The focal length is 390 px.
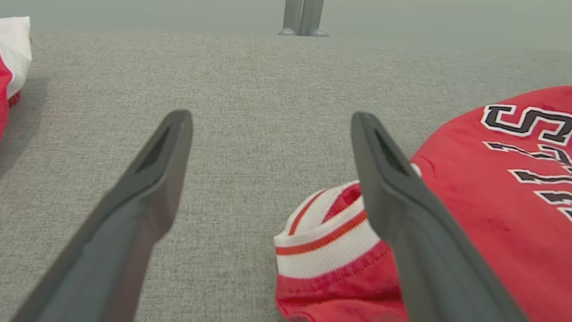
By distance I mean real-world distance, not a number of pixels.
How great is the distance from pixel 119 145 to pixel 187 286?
0.11 m

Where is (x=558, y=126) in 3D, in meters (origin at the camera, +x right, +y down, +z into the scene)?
(0.183, -0.024, 0.268)

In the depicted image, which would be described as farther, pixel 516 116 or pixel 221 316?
pixel 516 116

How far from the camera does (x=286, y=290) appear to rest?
172 mm

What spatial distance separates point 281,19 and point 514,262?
2.096ft

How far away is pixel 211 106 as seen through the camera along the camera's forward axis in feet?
0.95

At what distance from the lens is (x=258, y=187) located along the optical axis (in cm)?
23.6

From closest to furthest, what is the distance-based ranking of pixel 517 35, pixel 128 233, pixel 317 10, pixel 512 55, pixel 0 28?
pixel 128 233 < pixel 0 28 < pixel 512 55 < pixel 317 10 < pixel 517 35

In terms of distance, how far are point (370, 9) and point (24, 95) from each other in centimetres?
62.8

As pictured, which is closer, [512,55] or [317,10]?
[512,55]

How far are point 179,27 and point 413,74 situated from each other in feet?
1.58

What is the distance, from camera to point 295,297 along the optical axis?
17.0 centimetres

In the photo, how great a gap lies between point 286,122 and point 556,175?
0.16m

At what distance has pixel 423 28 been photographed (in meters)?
0.77

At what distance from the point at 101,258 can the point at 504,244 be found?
15.6cm

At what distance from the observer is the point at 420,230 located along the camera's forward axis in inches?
3.00

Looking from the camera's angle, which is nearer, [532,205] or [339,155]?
[532,205]

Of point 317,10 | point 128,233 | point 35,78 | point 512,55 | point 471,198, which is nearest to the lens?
point 128,233

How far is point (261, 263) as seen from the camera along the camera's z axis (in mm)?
203

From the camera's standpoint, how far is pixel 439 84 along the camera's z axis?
1.159 feet

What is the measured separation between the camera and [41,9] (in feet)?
2.05

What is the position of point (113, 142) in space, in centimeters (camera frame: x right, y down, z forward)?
(-11.5, -1.2, 24.9)

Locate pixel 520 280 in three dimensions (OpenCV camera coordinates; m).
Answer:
(0.090, 0.046, 0.162)
